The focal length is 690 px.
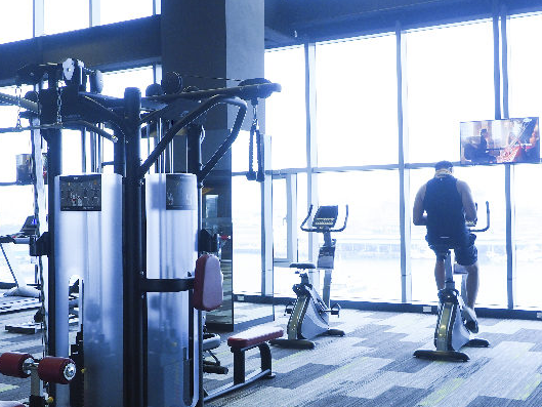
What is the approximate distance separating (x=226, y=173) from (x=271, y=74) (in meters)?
2.59

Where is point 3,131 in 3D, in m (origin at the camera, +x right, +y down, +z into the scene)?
(-1.54, -0.41, 3.88)

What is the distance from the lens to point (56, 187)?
11.7 ft

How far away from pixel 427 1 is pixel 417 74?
101 cm

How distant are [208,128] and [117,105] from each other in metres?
3.23

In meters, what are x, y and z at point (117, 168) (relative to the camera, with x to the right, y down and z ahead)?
(-0.81, -0.18, 3.56)

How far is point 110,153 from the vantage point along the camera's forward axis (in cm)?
588

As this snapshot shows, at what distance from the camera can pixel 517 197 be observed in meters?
7.86

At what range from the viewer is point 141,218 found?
11.5ft

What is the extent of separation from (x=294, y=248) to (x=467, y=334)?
2578 mm

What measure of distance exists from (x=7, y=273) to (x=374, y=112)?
273 inches

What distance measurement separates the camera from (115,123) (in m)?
3.43

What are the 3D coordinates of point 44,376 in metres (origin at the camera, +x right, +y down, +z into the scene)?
(-1.08, 0.83, 3.24)

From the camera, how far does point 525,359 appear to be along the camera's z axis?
5715mm

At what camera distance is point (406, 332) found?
274 inches

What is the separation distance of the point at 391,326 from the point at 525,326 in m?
1.36

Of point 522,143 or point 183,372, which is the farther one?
point 522,143

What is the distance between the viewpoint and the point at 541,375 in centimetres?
515

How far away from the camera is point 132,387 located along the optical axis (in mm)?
3422

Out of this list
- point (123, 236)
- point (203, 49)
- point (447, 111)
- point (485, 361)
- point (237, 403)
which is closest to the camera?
point (123, 236)

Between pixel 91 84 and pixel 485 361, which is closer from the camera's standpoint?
pixel 91 84

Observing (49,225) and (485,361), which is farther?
(485,361)

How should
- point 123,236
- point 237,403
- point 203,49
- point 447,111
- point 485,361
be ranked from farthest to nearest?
point 447,111 → point 203,49 → point 485,361 → point 237,403 → point 123,236
